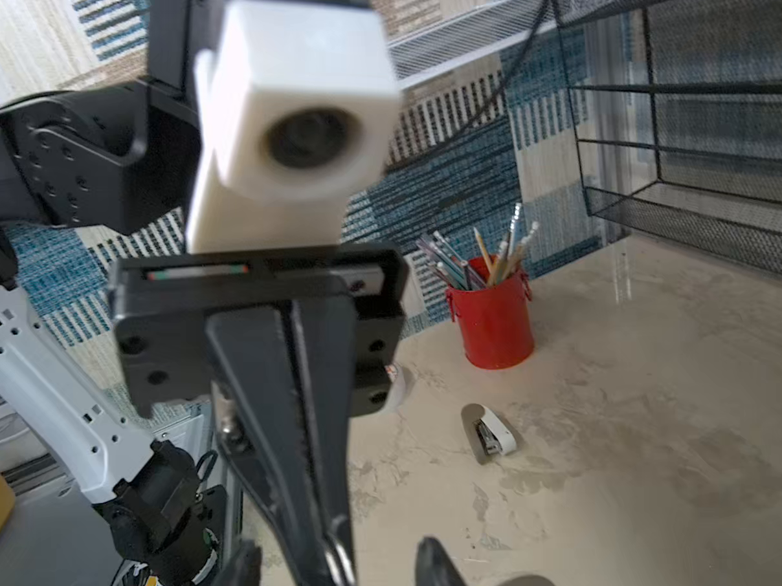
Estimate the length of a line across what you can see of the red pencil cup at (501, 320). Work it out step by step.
True size ~ 8.5 cm
Endpoints: (461, 332), (528, 313)
Size in pixels = sqrt((528 - 461)**2 + (332 - 313)**2) = 70 px
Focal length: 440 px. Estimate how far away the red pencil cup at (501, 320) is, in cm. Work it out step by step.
Distance from the camera = focal length * true size / size in pixels = 440 * 8.5 / 70 = 53.4 cm
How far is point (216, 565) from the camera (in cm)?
48.3
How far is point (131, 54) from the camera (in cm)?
56.9
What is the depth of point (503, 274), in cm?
51.9
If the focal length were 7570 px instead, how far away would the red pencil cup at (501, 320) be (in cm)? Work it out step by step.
Distance from the camera = focal length * true size / size in pixels = 7570 * 8.5 / 70 = 919.2 cm
